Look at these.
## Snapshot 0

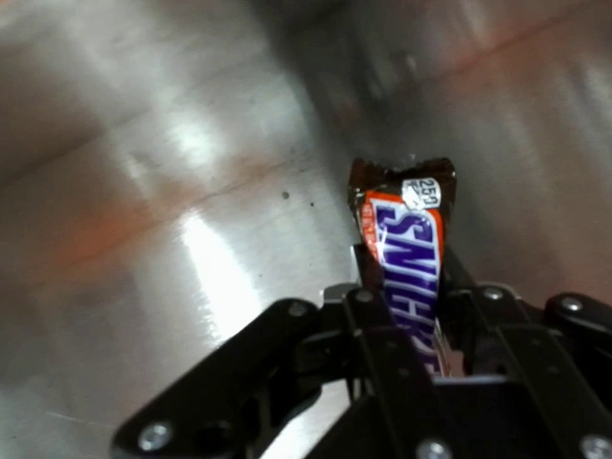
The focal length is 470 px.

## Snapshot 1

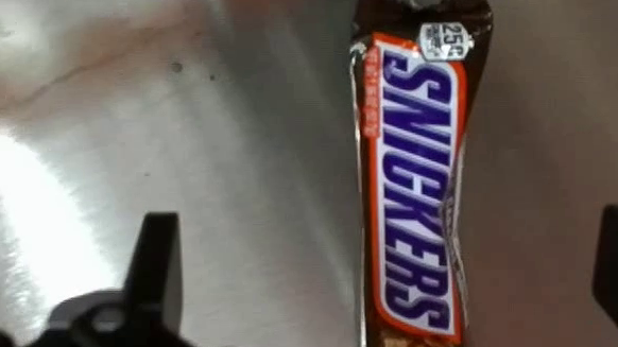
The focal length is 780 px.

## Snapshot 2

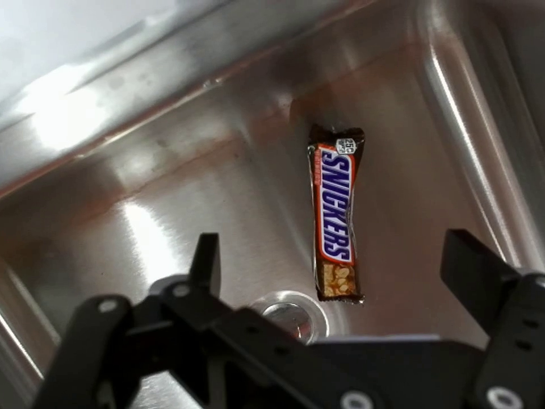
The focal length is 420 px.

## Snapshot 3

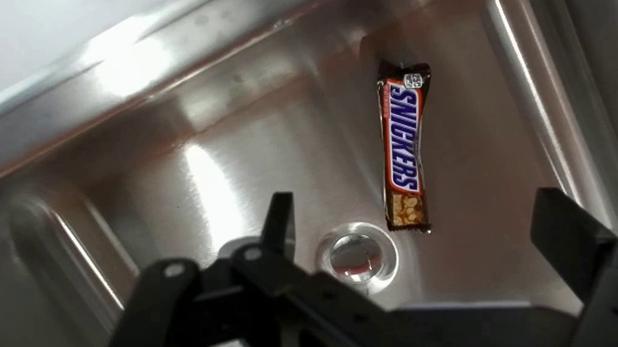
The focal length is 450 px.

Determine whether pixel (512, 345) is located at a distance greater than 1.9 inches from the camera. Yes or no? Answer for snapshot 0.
Yes.
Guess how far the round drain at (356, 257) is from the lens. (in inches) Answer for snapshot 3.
14.2
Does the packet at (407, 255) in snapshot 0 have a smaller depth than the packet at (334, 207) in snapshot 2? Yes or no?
Yes.
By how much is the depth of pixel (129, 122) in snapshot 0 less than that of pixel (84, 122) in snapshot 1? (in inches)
1.8
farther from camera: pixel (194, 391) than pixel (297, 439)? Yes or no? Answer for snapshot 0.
No.
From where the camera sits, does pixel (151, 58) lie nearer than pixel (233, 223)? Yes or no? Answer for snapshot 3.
Yes.
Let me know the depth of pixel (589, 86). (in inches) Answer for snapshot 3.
10.9
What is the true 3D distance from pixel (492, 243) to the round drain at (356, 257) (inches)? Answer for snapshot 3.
4.2
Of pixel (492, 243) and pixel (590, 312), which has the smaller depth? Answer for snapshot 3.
pixel (590, 312)
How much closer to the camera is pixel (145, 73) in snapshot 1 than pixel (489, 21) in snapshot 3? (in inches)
2.9
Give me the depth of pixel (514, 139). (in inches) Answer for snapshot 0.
6.3
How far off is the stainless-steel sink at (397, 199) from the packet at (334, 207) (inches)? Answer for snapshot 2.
1.9
